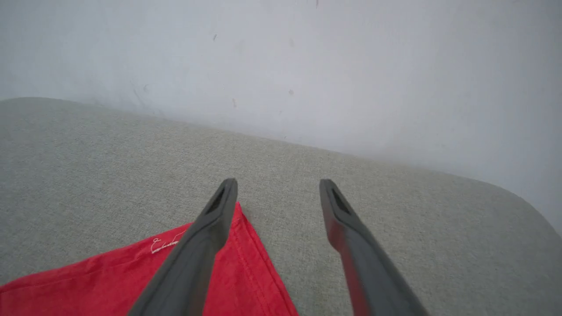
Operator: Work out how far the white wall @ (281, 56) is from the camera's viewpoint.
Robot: approx. 0.397 meters
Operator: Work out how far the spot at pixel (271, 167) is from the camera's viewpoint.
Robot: approx. 0.313 meters
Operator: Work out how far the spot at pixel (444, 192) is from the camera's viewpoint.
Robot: approx. 0.312 meters
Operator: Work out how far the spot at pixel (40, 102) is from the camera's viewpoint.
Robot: approx. 0.423 meters
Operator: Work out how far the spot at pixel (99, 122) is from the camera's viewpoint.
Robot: approx. 0.373 meters
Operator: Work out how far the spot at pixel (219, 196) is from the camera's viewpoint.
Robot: approx. 0.093 meters
